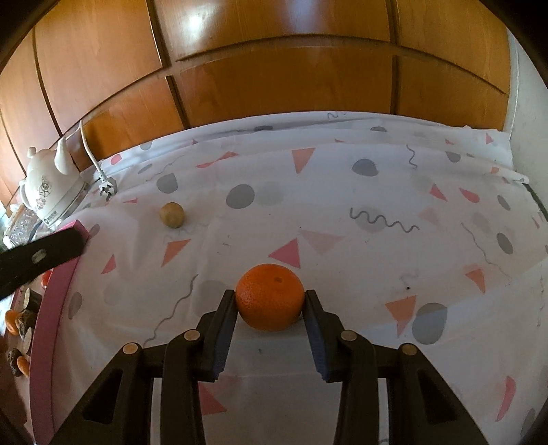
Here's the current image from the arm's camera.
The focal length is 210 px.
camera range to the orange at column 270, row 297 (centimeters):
10.0
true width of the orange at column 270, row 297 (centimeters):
3.6
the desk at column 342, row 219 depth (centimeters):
17.3
